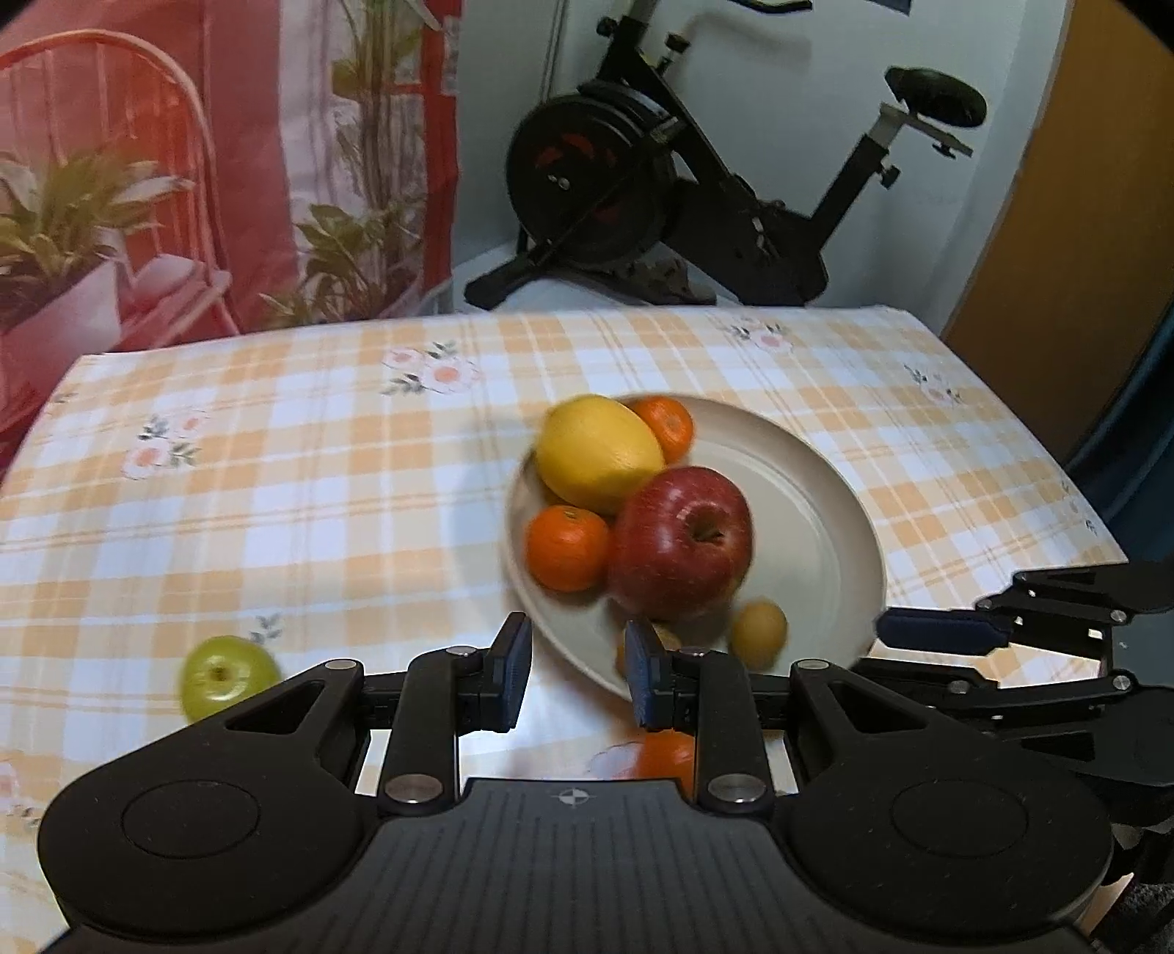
If the image were cropped to keep only x < width / 2, would the part of the beige plate located at (x=817, y=555) be cut out? -> yes
If someone looked at this image through the back of the sheet, on which side of the red apple would they see the small fruit located at (x=226, y=671), left or right? -> right
Would the small fruit located at (x=226, y=671) sit on the left once the photo is rotated through 180 degrees? -> no
